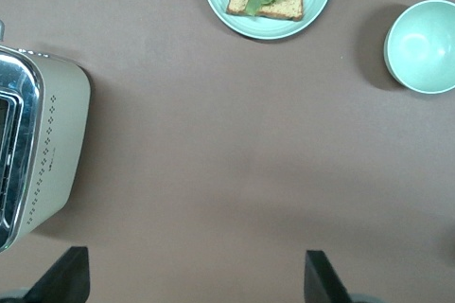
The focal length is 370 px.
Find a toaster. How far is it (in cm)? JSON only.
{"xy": [23, 98], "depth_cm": 41.5}
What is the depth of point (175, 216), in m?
0.61
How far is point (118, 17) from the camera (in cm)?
57.8
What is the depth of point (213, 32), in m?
0.58
